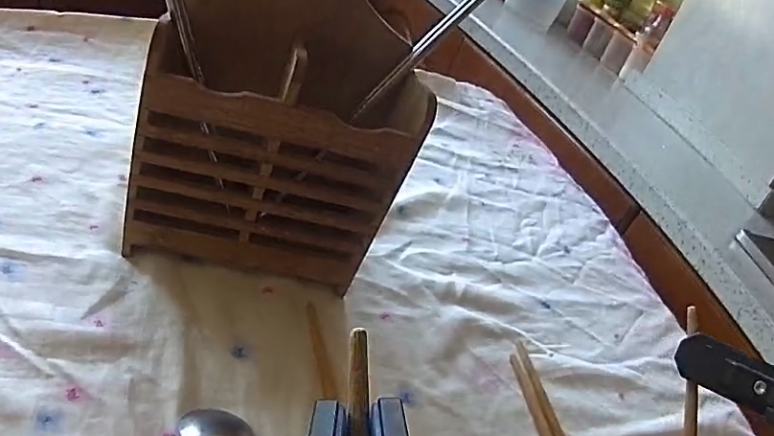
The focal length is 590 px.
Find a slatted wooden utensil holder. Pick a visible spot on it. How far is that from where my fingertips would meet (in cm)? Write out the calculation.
Where the fingertips would meet: at (349, 419), depth: about 13.1 cm
Slatted wooden utensil holder: at (248, 171), depth: about 30.6 cm
Ahead = object depth - fingertip depth = 30.6 - 13.1 = 17.5 cm
Right of the fingertips: about -5.3 cm
Down from the fingertips: about -8.5 cm
Total distance = sqrt(ahead^2 + right^2 + down^2) = sqrt(17.5^2 + (-5.3)^2 + (-8.5)^2) = 20.2 cm
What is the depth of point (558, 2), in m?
1.050
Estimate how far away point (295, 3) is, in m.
0.306
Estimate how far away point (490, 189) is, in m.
0.561
